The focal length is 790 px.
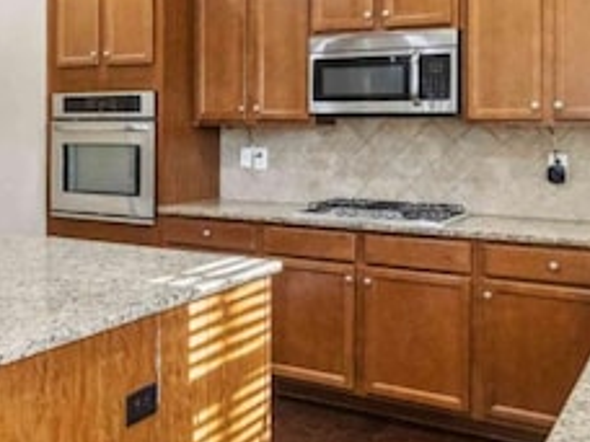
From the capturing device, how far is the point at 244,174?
458 cm

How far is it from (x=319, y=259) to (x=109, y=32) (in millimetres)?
1706

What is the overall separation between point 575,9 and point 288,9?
1368 mm

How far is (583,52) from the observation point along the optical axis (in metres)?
3.45

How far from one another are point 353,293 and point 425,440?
68 cm

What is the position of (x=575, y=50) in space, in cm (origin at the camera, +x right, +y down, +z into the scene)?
(117, -74, 346)

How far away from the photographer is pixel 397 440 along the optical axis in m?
3.52

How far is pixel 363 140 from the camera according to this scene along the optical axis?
4.25m

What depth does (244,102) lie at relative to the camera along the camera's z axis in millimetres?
4201

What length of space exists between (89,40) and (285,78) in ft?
3.75

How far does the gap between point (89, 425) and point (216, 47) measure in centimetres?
286

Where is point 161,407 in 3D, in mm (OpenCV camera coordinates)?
(-341, 458, 1993)

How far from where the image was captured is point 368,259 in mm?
3618

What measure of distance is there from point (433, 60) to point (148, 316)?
2.22m

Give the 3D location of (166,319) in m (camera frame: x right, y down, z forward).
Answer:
(-0.33, 0.24, 2.00)

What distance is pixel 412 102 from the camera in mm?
3686

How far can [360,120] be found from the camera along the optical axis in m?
4.24

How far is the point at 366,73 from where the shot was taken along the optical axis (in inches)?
148
